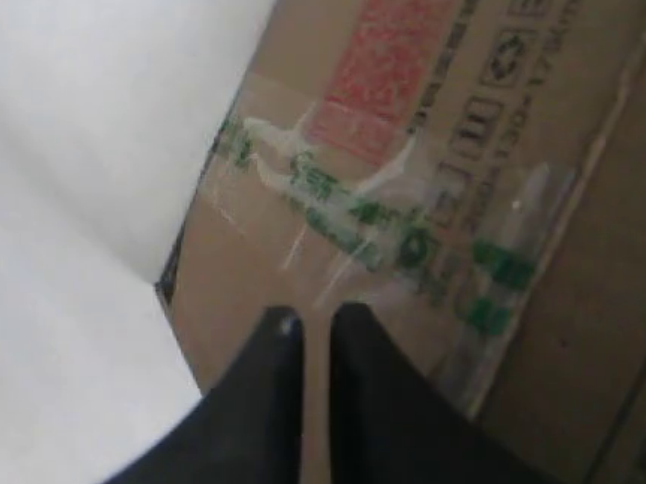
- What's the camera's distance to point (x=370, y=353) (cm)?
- about 9.9cm
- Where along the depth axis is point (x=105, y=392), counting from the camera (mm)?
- about 266mm
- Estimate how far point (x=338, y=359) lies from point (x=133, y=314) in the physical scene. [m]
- about 0.171m
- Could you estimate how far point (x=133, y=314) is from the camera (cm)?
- about 26.1cm
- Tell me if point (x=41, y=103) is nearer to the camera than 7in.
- no
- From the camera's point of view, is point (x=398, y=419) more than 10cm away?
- no
